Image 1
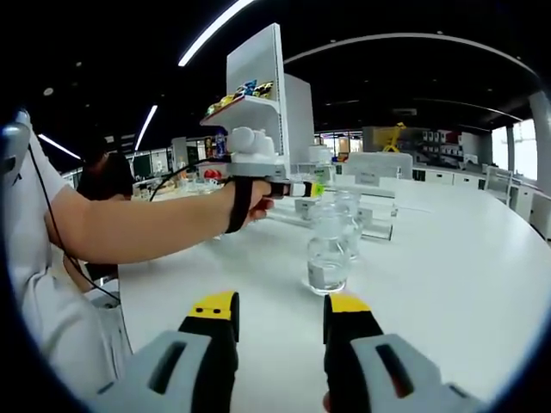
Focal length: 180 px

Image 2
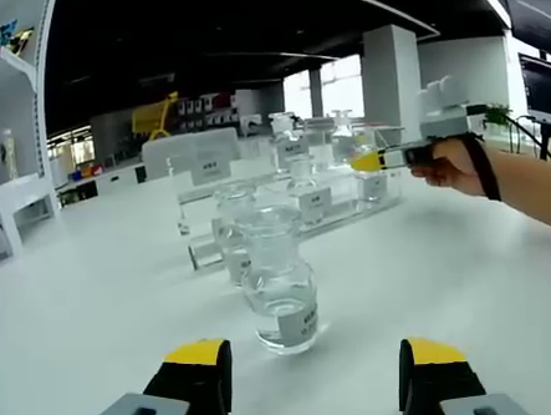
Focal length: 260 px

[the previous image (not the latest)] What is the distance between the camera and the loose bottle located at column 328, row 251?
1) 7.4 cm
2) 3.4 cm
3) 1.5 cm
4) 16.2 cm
4
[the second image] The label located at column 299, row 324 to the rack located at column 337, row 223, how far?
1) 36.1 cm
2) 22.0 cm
2
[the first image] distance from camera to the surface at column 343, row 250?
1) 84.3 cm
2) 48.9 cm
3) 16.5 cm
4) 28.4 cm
3
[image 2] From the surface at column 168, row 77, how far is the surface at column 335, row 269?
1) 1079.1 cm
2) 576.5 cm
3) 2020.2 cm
2
